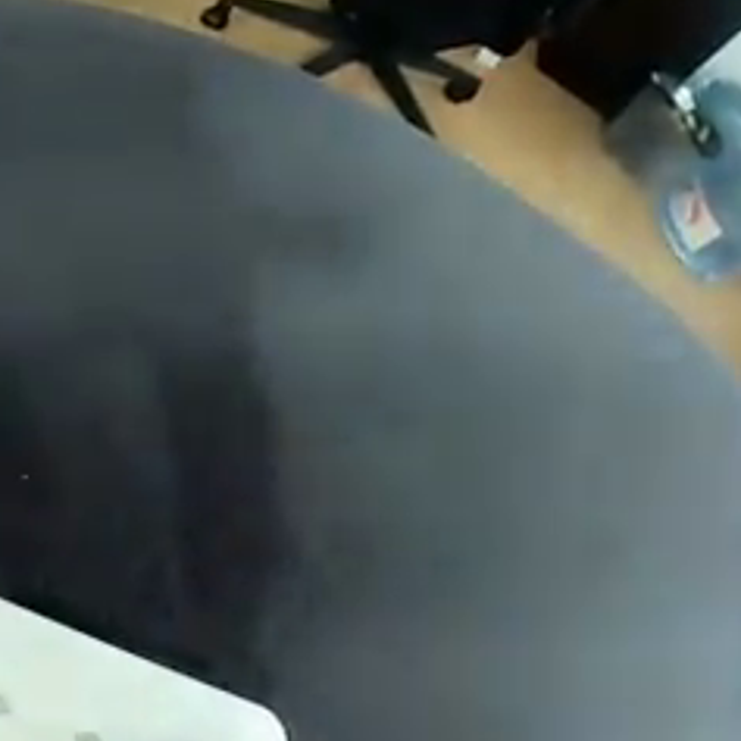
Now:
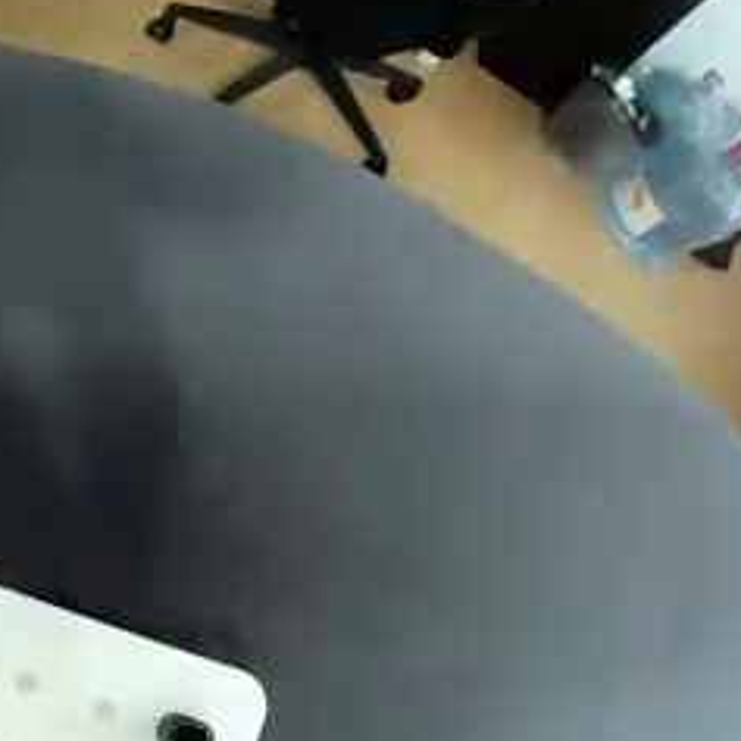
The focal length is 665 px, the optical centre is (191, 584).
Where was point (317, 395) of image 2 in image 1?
[365, 382]
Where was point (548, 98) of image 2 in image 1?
[607, 104]
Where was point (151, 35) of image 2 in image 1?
[206, 24]
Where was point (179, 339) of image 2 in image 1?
[206, 308]
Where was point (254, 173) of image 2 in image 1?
[302, 132]
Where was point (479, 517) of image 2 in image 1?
[544, 536]
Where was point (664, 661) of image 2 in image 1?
[727, 708]
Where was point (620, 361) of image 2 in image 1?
[698, 369]
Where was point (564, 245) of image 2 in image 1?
[620, 257]
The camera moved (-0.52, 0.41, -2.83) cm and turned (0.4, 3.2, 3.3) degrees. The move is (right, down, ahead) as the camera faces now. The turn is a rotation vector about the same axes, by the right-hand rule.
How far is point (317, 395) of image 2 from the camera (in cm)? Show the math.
Match in image 1: (365, 382)
Lens distortion: too large to triangulate
Depth by eye ≈ 18.7 cm
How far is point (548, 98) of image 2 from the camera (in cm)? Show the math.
Match in image 1: (607, 104)
Lens distortion: too large to triangulate
Depth by eye ≈ 125.8 cm
